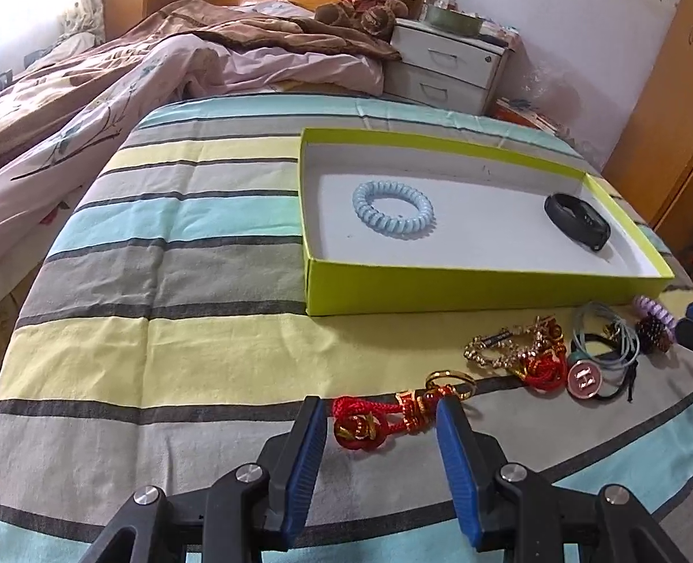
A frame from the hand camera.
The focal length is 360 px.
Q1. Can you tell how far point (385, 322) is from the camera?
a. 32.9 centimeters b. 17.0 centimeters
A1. b.

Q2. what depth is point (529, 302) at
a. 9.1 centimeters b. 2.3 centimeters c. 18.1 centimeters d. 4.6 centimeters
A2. c.

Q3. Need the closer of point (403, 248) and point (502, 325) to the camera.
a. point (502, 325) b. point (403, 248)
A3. a.

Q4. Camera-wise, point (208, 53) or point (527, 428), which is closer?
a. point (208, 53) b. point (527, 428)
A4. b.

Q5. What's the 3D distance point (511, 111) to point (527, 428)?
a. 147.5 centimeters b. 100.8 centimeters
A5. a.

